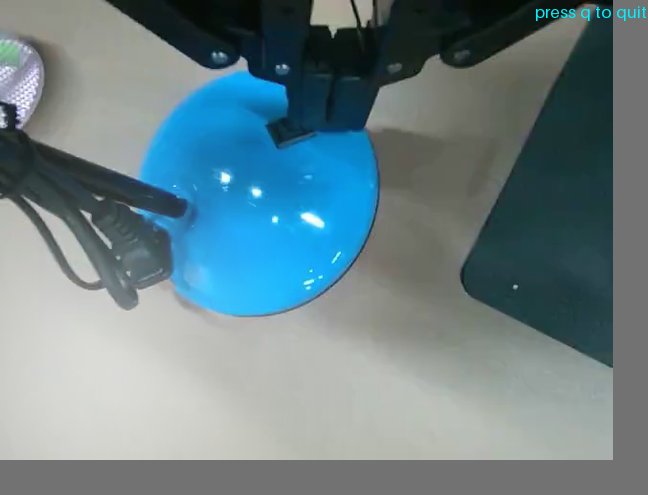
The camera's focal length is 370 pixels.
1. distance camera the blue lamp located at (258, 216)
Depth: 19.9 cm.
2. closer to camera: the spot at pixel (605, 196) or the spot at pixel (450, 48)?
It looks like the spot at pixel (450, 48) is nearer.
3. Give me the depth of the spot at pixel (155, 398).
It's 20.3 cm away.
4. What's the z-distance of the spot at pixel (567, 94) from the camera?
Close to 17.7 cm.
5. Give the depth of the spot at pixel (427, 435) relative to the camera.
16.9 cm or so.
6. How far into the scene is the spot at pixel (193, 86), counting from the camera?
Looks like 23.2 cm.
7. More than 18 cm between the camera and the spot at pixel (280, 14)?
no
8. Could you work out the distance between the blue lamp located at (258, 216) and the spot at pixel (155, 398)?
roughly 11.6 cm
